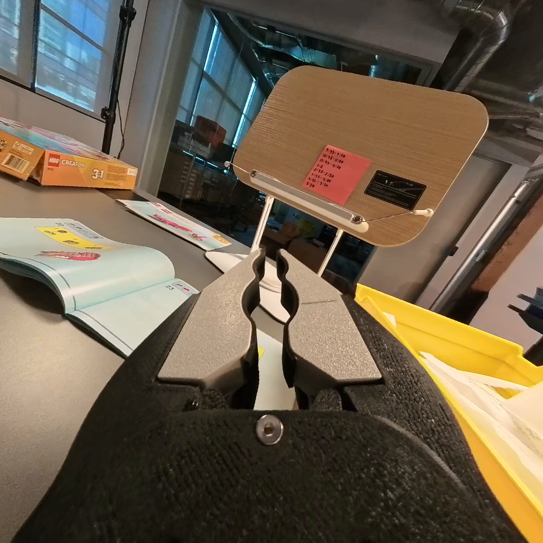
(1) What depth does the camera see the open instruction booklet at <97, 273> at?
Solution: Estimated at 21.4 cm.
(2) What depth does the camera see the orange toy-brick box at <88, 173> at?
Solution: Estimated at 46.8 cm.
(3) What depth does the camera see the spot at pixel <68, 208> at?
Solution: Estimated at 36.2 cm.
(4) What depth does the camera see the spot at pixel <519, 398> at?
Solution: Estimated at 17.2 cm.
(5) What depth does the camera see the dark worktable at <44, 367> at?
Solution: Estimated at 14.3 cm.
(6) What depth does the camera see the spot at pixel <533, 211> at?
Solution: Estimated at 201.1 cm.
